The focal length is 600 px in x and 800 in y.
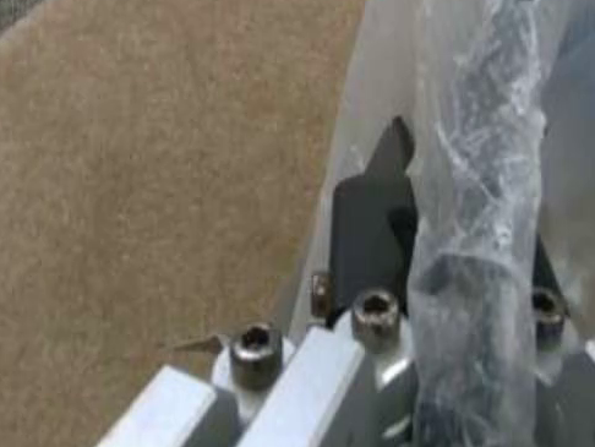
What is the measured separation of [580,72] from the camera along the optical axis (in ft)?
0.579

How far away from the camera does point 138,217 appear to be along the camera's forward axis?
1.246ft

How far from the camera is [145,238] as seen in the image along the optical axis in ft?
1.233

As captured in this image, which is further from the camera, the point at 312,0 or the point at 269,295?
the point at 312,0

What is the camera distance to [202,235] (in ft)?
1.243

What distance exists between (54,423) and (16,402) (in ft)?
0.074

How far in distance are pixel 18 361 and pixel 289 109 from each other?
200mm

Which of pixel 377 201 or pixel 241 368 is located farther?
pixel 377 201

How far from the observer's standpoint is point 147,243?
375 millimetres

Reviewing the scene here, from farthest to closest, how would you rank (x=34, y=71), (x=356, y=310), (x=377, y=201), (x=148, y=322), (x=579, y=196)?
(x=34, y=71)
(x=148, y=322)
(x=579, y=196)
(x=377, y=201)
(x=356, y=310)

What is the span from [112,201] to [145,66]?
0.080 meters

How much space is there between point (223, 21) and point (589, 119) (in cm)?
30.3

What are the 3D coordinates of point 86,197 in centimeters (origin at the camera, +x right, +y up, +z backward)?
(-12.8, 1.2, -38.2)

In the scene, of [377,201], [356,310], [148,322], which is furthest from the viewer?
[148,322]

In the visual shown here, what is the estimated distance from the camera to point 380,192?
0.126 meters

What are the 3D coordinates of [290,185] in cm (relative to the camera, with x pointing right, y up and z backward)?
(-0.2, 1.9, -39.4)

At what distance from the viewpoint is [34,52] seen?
414 mm

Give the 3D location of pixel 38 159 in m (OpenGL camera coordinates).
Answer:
(-0.160, 0.031, -0.388)

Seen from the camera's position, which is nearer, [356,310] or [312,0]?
[356,310]

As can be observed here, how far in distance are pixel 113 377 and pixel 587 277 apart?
25.3cm

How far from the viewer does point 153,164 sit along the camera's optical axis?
0.393 metres

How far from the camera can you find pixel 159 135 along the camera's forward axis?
40.0 centimetres

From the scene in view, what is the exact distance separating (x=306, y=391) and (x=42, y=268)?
1.041ft
